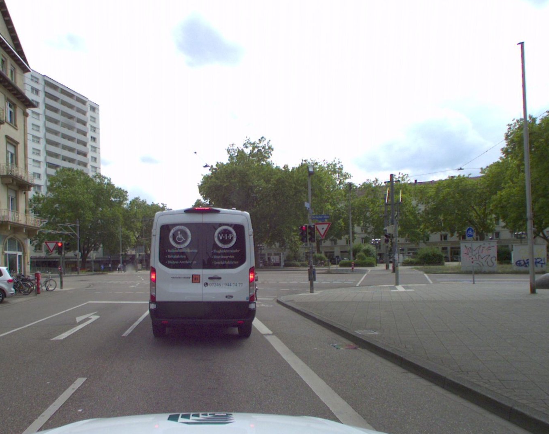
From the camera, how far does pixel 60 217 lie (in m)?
69.9

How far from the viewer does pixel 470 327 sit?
8.24 metres

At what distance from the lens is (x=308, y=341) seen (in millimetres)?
7523

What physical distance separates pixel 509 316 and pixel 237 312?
19.7 ft

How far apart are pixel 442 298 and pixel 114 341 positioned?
33.5ft

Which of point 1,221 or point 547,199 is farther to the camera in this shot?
point 547,199

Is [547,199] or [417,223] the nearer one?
[547,199]

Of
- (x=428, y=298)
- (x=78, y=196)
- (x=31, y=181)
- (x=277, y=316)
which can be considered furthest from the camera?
(x=78, y=196)

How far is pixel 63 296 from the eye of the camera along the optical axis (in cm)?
1810

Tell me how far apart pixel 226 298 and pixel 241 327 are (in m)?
1.01

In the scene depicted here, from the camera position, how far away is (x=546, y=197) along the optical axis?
53.5 meters

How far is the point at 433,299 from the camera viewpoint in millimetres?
13047

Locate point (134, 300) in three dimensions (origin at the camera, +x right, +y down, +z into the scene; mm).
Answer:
(-5970, 3441, 15712)

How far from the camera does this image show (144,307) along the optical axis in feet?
42.8

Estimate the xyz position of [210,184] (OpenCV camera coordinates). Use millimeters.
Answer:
(-10162, -4793, 60623)

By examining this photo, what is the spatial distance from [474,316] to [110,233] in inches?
2904

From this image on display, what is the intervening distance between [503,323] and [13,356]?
29.8 feet

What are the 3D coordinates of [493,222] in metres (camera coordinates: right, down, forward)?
(42.49, 1.72, 90.87)

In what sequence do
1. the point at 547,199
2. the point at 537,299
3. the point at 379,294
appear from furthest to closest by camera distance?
the point at 547,199 → the point at 379,294 → the point at 537,299

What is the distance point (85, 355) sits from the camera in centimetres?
584

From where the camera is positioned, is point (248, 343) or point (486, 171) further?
point (486, 171)

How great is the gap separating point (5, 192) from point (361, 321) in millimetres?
29009

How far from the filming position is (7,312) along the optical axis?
1251 centimetres
